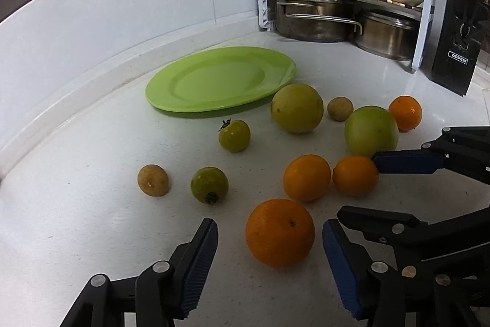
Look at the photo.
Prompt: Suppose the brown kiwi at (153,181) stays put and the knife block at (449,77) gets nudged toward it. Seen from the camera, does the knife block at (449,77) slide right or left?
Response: left

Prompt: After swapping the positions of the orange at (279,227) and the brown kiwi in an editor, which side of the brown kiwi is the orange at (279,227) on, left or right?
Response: left

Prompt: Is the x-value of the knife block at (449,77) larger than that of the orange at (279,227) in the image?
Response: yes

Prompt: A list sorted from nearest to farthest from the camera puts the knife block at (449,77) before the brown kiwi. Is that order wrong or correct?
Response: wrong

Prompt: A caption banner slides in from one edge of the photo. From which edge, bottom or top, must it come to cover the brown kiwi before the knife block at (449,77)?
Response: bottom

